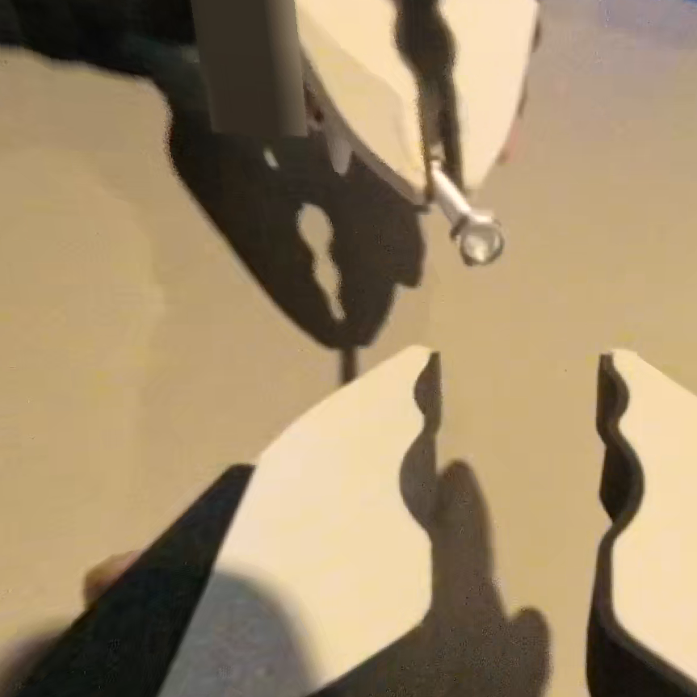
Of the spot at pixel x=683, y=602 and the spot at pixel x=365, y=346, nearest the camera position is the spot at pixel x=683, y=602.
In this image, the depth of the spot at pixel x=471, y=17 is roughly 0.16 metres.
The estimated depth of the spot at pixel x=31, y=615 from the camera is 0.18 metres.
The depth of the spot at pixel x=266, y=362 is 0.23 metres.
